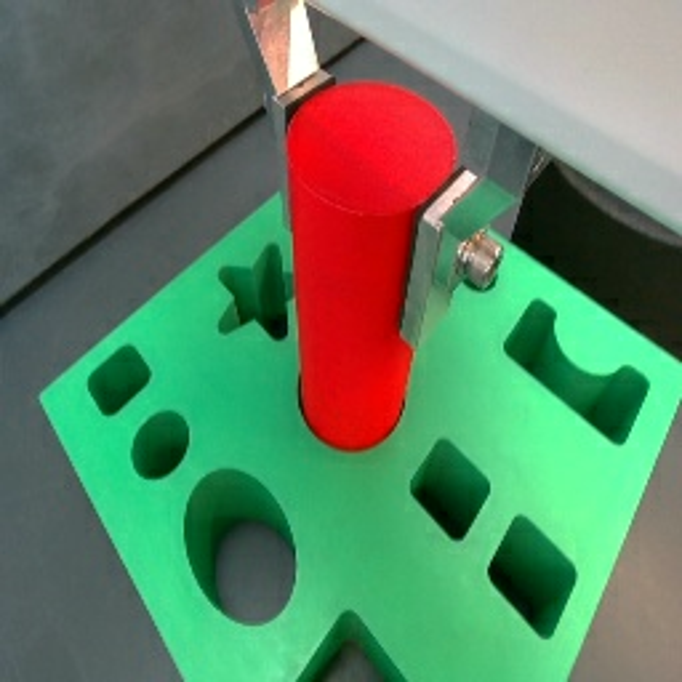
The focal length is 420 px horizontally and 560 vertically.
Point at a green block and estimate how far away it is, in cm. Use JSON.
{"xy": [483, 539], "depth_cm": 16.7}
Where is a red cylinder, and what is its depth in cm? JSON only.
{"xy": [366, 161], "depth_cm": 11.5}
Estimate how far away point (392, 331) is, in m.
0.14
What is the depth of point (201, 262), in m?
0.24
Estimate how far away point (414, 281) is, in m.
0.12
